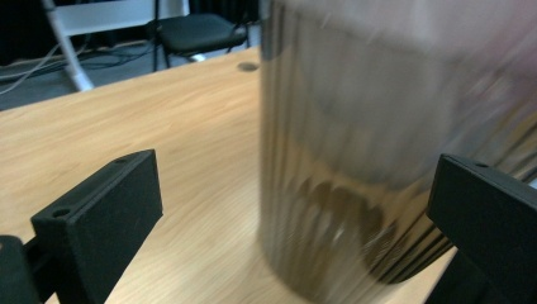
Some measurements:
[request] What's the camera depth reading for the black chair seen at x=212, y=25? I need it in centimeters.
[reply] 128.5 cm.
